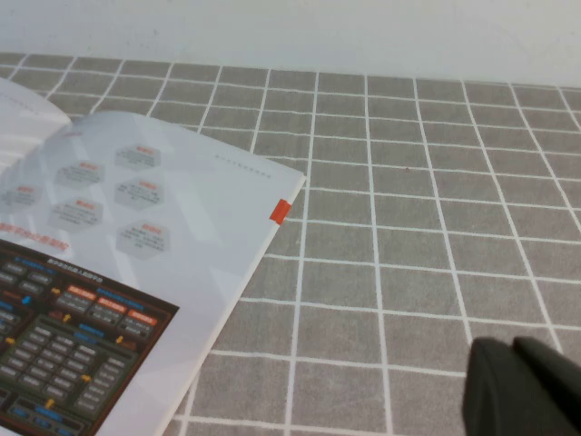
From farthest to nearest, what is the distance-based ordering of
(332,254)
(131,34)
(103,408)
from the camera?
(131,34) > (332,254) > (103,408)

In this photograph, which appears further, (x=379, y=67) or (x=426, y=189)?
(x=379, y=67)

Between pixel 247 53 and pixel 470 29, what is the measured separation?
0.22 m

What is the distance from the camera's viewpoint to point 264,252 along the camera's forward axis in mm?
359

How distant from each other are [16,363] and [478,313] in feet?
0.83

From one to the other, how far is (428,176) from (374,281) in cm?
13.6

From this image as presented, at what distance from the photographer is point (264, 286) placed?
335 mm

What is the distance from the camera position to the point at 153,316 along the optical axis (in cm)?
30.6

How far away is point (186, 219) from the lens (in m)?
0.38

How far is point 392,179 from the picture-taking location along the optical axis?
437 millimetres

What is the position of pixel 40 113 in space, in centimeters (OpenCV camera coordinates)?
(-21.3, -9.9, 47.7)

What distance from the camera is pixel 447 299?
338mm

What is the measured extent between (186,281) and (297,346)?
79mm

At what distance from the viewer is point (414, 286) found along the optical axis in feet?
1.13

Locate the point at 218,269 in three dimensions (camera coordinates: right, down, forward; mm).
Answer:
(-43, 24, 338)

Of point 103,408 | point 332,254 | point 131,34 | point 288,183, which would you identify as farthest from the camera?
point 131,34

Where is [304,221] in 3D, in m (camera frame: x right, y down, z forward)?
(0.011, -0.006, 0.388)

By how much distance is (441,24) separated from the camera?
0.55 meters

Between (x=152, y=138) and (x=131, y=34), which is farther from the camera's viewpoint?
(x=131, y=34)

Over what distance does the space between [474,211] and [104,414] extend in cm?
28.8

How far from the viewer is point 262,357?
0.29 metres

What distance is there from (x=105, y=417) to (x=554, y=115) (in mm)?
483

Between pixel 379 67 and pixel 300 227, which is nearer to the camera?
pixel 300 227
